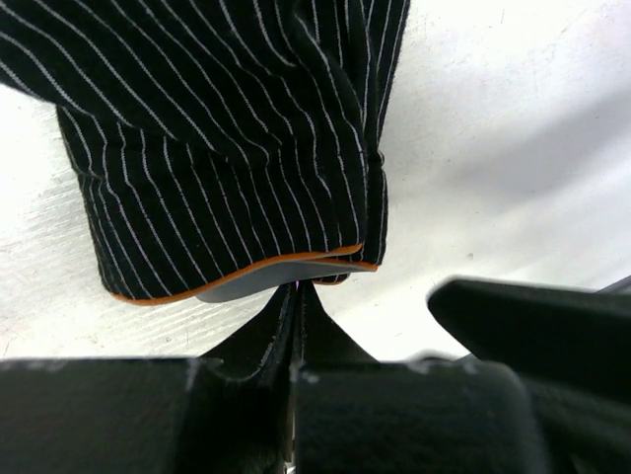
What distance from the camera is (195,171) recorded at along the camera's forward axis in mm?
100

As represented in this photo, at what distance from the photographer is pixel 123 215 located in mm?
98

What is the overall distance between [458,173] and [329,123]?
0.09 metres

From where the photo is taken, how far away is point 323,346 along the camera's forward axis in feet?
0.28

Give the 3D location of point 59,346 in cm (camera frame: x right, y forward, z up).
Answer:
(-9.5, 14.4, -3.9)

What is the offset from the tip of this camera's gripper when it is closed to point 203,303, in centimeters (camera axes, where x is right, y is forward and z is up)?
(-3.9, 0.7, -0.8)

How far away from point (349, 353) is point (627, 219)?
0.25 metres

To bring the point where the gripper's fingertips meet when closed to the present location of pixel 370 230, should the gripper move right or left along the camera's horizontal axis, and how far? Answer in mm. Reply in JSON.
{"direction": "right", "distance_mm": 23}

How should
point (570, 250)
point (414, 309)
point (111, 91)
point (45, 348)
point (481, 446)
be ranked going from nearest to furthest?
point (481, 446) → point (111, 91) → point (45, 348) → point (414, 309) → point (570, 250)

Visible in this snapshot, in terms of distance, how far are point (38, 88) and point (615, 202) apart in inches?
10.73

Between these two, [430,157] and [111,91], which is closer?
[111,91]

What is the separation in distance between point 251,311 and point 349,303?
1.91 inches

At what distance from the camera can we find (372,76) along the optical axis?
112 mm

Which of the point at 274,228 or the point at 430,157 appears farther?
the point at 430,157

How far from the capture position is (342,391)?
3.3cm

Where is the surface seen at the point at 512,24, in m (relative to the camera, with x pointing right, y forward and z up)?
(0.071, 0.136, 0.077)

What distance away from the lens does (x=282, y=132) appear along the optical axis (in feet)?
0.34

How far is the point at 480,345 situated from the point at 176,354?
0.400 ft

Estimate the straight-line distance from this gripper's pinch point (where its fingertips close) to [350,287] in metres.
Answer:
0.04

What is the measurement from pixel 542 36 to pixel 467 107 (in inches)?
1.43

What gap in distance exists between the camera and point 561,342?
0.10m

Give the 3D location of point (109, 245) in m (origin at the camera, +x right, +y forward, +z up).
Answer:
(-0.053, 0.101, -0.001)

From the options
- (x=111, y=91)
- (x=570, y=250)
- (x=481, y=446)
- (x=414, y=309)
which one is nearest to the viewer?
(x=481, y=446)

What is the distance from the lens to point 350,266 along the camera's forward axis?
12.7 centimetres

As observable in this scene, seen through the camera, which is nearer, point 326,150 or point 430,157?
point 326,150

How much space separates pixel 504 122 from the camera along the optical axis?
0.525ft

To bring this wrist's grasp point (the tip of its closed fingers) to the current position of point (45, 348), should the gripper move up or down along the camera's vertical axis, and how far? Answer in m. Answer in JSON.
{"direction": "down", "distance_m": 0.022}
